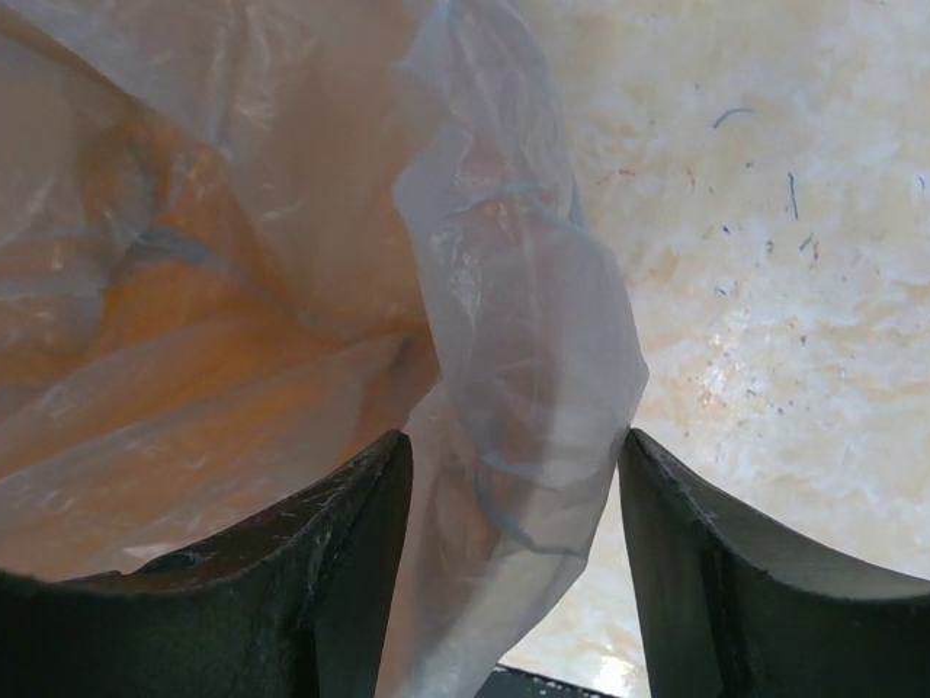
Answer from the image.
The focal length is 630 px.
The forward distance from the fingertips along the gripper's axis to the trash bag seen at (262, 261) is 15 centimeters.
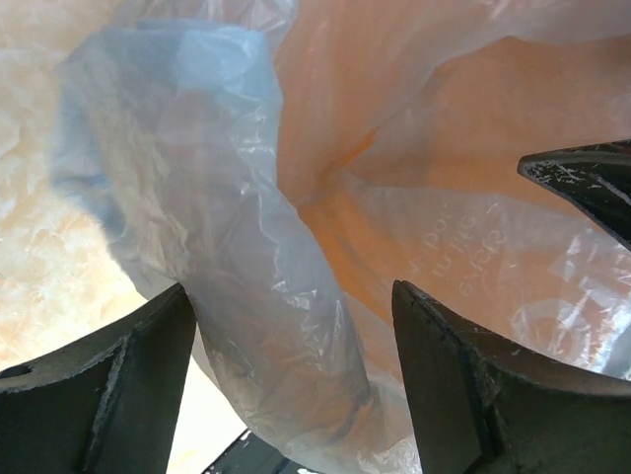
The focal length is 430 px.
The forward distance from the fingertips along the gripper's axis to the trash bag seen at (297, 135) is 18 centimeters.
